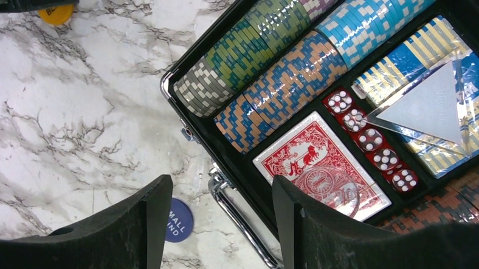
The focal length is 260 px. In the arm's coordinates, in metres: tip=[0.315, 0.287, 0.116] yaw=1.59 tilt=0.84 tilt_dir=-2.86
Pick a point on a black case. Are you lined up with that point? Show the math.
Black case: pixel (244, 173)
Where the gripper would land if it went straight down: (250, 164)
Error right in the image ≈ -0.003 m
Error up in the image ≈ -0.006 m
Image right, in the arm's axes = (cos(yaw), sin(yaw)) = (cos(1.59), sin(1.59)) = (-0.019, 1.000)
Image up, in the arm's axes = (-sin(yaw), cos(yaw)) = (-1.000, -0.019)
Move = error right × image right + error up × image up = -0.003 × (-0.019, 1.000) + (-0.006) × (-1.000, -0.019) = (0.006, -0.003) m
New position = tip + move = (0.315, 0.287) + (0.006, -0.003) = (0.321, 0.284) m
Distance to move = √(0.006² + (-0.003)²) = 0.007 m
Lined up (within 0.02 m)? 0.007 < 0.02, so yes
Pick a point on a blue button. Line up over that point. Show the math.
Blue button: pixel (180, 224)
Where the gripper would land if it went straight down: (250, 164)
Error right in the image ≈ -0.080 m
Error up in the image ≈ -0.069 m
Image right, in the arm's axes = (cos(yaw), sin(yaw)) = (cos(1.59), sin(1.59)) = (-0.019, 1.000)
Image up, in the arm's axes = (-sin(yaw), cos(yaw)) = (-1.000, -0.019)
Move = error right × image right + error up × image up = -0.080 × (-0.019, 1.000) + (-0.069) × (-1.000, -0.019) = (0.071, -0.079) m
New position = tip + move = (0.315, 0.287) + (0.071, -0.079) = (0.386, 0.208) m
Distance to move = √(0.071² + (-0.079)²) = 0.106 m
Lined up already (within 0.02 m)? 0.106 ≥ 0.02, so no
